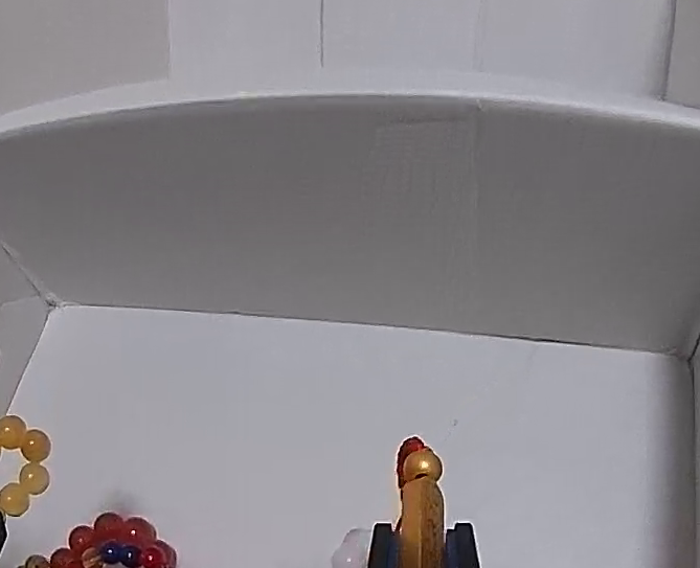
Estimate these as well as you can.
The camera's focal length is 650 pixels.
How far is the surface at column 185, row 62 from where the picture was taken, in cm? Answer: 44.8
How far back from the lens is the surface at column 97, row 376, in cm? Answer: 30.1
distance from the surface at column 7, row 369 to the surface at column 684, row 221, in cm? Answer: 31.7
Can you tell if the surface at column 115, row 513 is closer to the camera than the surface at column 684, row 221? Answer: No
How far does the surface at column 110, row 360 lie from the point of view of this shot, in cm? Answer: 30.5
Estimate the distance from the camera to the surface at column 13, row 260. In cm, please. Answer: 30.7
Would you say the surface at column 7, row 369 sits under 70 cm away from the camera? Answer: Yes
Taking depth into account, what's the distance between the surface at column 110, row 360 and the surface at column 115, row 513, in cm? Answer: 8.1
